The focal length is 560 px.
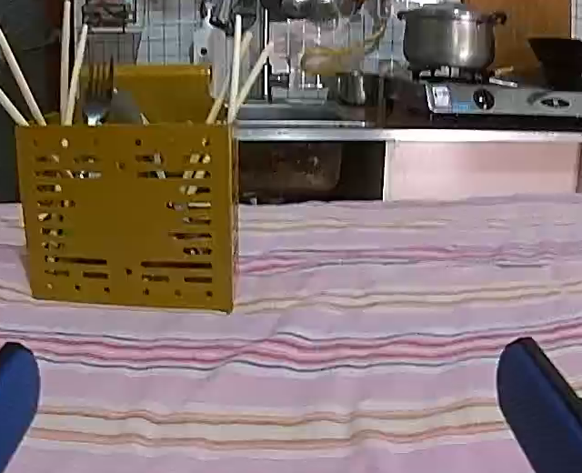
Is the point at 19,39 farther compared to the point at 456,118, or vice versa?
the point at 19,39

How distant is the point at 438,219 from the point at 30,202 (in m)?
0.38

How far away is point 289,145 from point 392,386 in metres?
0.97

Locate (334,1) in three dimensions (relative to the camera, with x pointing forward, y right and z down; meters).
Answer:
(1.528, 0.131, -0.680)

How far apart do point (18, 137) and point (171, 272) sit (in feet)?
0.47

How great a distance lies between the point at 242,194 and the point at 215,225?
2.939 ft

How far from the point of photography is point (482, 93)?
1235 millimetres

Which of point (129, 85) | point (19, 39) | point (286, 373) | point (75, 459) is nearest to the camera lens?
point (75, 459)

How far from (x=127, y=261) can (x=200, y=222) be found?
0.196 feet

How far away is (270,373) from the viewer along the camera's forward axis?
30.8 centimetres

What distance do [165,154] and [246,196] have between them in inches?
35.96

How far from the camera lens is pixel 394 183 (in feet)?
4.02

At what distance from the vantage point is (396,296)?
1.308ft

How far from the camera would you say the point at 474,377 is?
0.983 feet

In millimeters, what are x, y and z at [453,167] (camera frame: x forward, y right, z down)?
(1246, 374, -153)

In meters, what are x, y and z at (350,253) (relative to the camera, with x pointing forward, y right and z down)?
(0.471, 0.050, 0.014)

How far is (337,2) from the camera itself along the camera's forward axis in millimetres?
1531

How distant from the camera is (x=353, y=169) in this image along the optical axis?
1280 millimetres

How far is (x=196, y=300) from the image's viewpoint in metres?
0.39

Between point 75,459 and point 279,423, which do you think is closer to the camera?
point 75,459

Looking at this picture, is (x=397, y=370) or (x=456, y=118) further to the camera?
(x=456, y=118)

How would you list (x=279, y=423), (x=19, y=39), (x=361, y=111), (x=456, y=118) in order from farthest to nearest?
(x=19, y=39) > (x=361, y=111) > (x=456, y=118) > (x=279, y=423)

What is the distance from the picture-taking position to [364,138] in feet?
3.79
